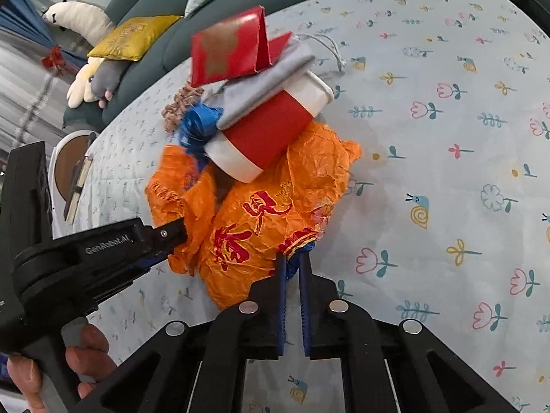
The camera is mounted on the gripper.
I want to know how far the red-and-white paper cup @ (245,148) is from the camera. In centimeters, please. 14.0 centimeters
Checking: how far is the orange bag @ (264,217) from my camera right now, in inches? 5.2 inches
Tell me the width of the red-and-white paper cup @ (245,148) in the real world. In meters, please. 0.030 meters
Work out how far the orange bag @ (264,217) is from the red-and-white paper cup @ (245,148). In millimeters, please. 44 millimeters
